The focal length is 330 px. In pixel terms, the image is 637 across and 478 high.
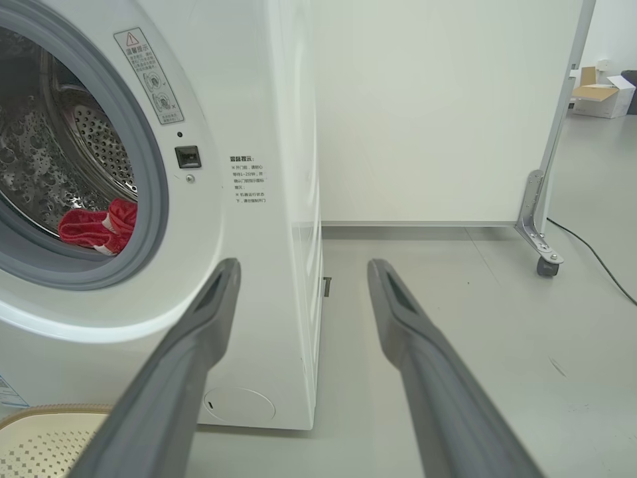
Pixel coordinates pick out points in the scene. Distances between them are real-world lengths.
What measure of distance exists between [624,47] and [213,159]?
325.4 centimetres

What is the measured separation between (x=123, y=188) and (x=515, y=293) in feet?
2.964

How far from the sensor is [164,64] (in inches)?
9.53

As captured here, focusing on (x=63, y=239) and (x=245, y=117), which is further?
(x=63, y=239)

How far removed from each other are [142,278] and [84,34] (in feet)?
0.795

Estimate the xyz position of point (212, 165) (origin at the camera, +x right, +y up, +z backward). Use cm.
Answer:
(-9.6, 6.6, -28.4)

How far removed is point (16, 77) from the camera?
0.476 metres

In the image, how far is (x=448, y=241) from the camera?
0.973m

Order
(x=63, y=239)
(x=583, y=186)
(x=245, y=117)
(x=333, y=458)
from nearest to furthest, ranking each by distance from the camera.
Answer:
(x=245, y=117) → (x=63, y=239) → (x=333, y=458) → (x=583, y=186)

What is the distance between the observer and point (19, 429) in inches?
14.98

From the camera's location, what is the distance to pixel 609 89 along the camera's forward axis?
2160 mm

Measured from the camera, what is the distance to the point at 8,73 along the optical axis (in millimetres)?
459

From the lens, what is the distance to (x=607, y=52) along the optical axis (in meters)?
2.330

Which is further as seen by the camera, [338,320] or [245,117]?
[338,320]

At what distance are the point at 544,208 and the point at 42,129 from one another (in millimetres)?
1154

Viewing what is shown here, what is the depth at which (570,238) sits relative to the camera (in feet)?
3.178

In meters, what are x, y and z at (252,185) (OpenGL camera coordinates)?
(-0.057, 0.046, -0.276)
